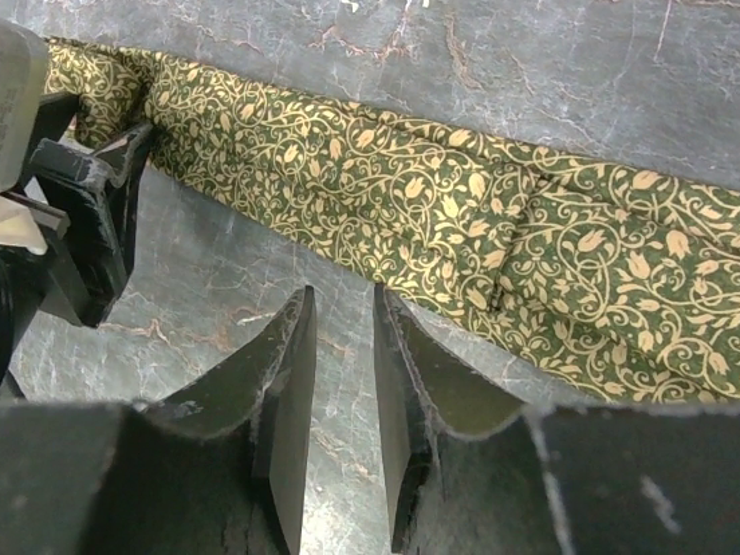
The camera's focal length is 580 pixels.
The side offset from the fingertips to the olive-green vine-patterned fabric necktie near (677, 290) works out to 9 centimeters to the right.
